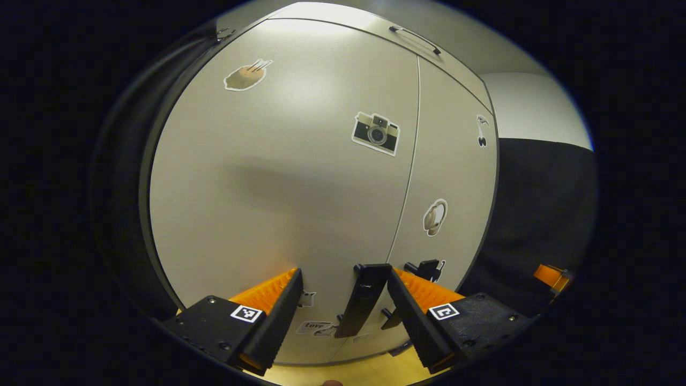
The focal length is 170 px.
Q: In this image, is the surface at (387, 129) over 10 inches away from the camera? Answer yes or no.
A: no
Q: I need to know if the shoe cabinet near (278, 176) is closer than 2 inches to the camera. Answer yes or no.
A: no
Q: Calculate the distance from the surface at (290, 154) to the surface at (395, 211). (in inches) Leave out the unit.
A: 4
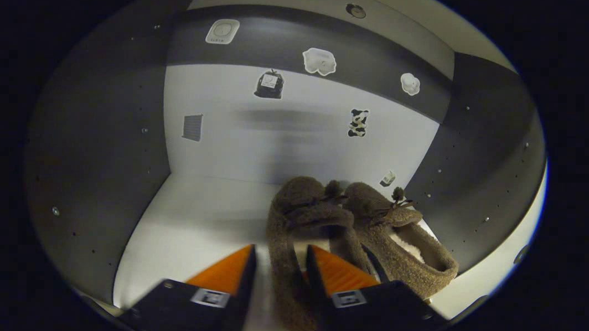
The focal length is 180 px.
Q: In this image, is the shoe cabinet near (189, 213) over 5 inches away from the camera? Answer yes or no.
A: yes
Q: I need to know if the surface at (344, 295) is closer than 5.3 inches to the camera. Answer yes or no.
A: yes
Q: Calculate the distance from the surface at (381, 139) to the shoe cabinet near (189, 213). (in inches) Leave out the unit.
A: 13
